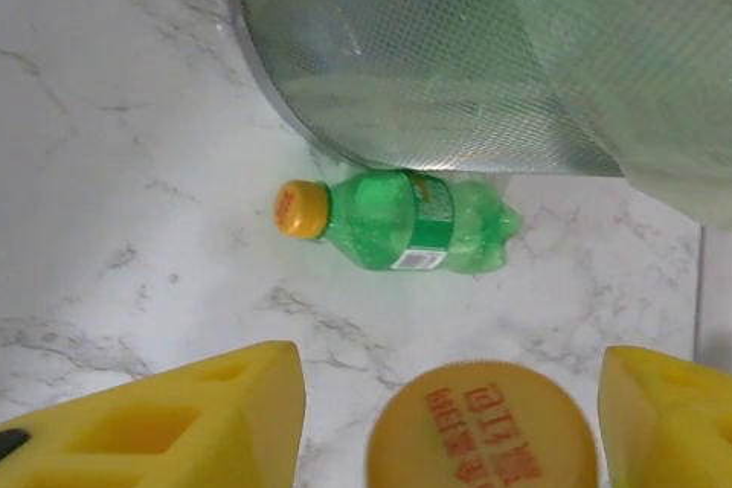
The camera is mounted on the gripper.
Suppose the right arm holds the yellow cap at pixel (x=301, y=202) and the left arm holds the green bottle at pixel (x=392, y=220), each across its width. Which arm has its fingers closer together, right arm or left arm?
a) right arm
b) left arm

a) right arm

Suppose a light puff of air blows the barcode slightly toward the camera's left. Do the barcode and the yellow cap at pixel (x=301, y=202) end up closer together or further apart?
a) closer together
b) further apart

a) closer together

Scanned at equal distance, which of the yellow cap at pixel (x=301, y=202) or the green bottle at pixel (x=392, y=220) would fill fewer pixels of a time-of-flight sensor's image?
a) the yellow cap
b) the green bottle

a) the yellow cap

To correct an aim that landed on the barcode when the yellow cap at pixel (x=301, y=202) was the target, which way in the image should it move, left or right?
a) right
b) left

b) left

